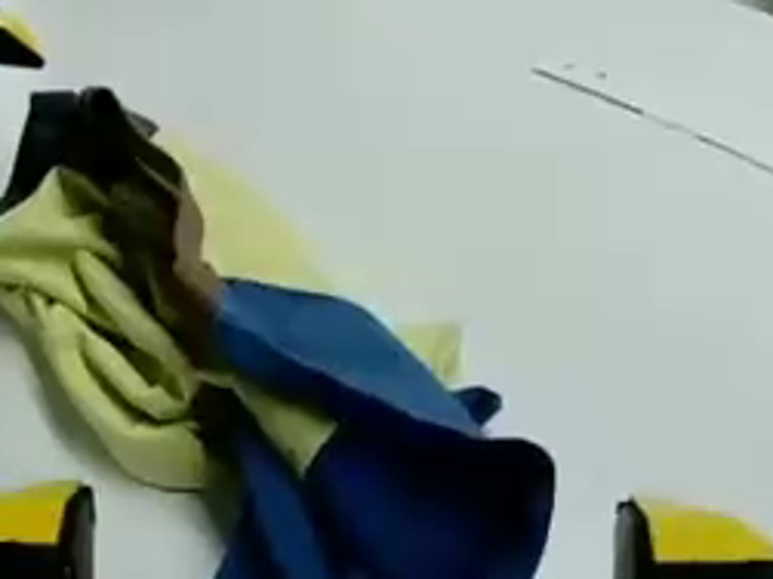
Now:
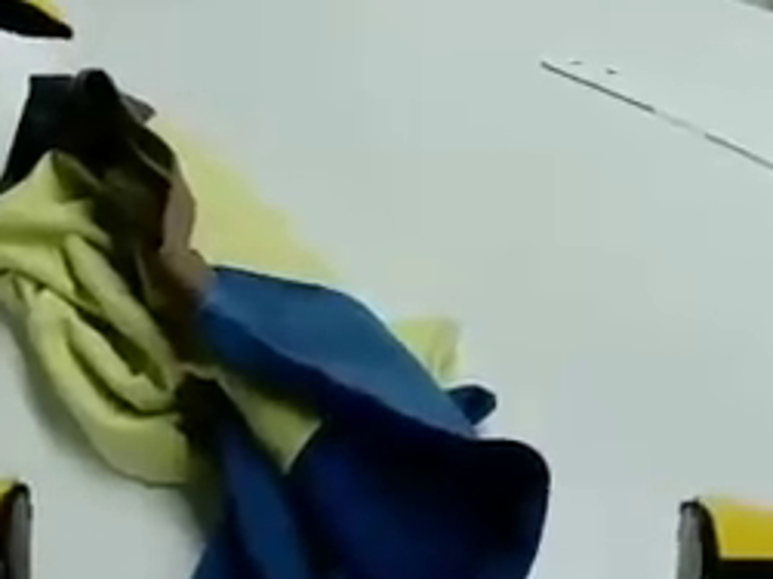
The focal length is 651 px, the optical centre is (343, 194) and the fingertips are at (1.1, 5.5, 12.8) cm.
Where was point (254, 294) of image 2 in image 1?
[264, 304]
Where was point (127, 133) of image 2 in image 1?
[133, 149]
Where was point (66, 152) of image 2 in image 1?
[71, 168]
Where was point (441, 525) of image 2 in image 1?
[454, 521]
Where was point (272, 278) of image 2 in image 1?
[280, 288]
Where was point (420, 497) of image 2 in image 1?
[433, 496]
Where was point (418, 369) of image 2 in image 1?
[424, 372]
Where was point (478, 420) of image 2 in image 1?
[485, 420]
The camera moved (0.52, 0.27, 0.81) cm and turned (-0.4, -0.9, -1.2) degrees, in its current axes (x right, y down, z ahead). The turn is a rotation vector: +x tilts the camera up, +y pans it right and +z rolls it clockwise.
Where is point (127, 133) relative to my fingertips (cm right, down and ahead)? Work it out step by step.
Same point in image 1: (133, 149)
Lens distortion: small
Corrected for the turn = (133, 149) rotated by (0.4, 0.9, 1.2) degrees = (145, 140)
Disparity in x = 145 - 127 = 18 px
Pixels from centre = 145 - 343 = -198 px
Depth = (focal length × move right - pixels from centre × move ahead) / disparity = (651 × 0.52 - (-198) × 0.81) / 18 = (338.52 - (-160.38)) / 18 = 498.9 / 18 = 27.7 cm
Right of the camera ≈ -9.6 cm
Down from the camera ≈ -2.7 cm
From the fingertips = (right, down, depth) - fingertips = (-9.6, -2.7, 27.7) - (1.1, 5.5, 12.8) = (-10.7, -8.2, 14.9) cm
Between the fingers? no
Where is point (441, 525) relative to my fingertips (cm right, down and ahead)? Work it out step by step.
Same point in image 1: (454, 521)
Lens distortion: significant, but it mostly cancels in the depth
Corrected for the turn = (454, 521) rotated by (0.4, 0.9, 1.2) degrees = (457, 519)
Disparity in x = 457 - 441 = 16 px
Pixels from centre = 457 - 343 = 114 px
Depth = (focal length × move right - pixels from centre × move ahead) / disparity = (651 × 0.52 - 114 × 0.81) / 16 = (338.52 - 92.34) / 16 = 246.18 / 16 = 15.4 cm
Right of the camera ≈ 2.6 cm
Down from the camera ≈ 8.7 cm
From the fingertips = (right, down, depth) - fingertips = (2.6, 8.7, 15.4) - (1.1, 5.5, 12.8) = (1.5, 3.2, 2.6) cm
Between the fingers? no
